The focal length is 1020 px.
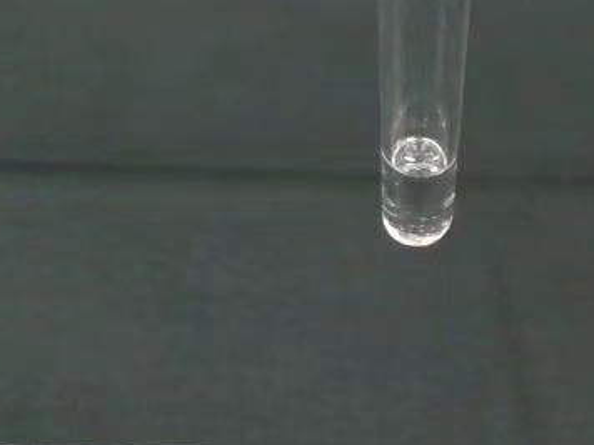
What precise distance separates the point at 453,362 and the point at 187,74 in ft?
0.767

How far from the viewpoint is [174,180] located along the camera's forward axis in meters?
0.517

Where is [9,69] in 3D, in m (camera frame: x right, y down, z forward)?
(-0.159, -0.085, 0.571)

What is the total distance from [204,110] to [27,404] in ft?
0.648

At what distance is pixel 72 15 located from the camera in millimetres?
607

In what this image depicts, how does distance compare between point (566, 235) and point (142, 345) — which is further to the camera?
point (566, 235)

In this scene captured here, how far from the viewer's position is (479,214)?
0.509 meters

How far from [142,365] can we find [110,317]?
3.1 centimetres

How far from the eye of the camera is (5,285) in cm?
46.7

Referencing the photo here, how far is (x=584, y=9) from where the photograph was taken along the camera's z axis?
63.5 centimetres

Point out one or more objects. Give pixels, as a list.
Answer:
- test tube [421, 64]

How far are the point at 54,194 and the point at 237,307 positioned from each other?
116 millimetres

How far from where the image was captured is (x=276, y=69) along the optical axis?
58.2 centimetres

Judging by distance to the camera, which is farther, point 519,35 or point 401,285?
point 519,35

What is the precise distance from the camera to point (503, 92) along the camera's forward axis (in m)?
0.575

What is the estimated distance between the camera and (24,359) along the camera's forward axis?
1.446 feet

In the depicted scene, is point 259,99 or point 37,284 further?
point 259,99

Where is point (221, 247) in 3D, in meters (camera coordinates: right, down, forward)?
(-0.036, 0.012, 0.487)
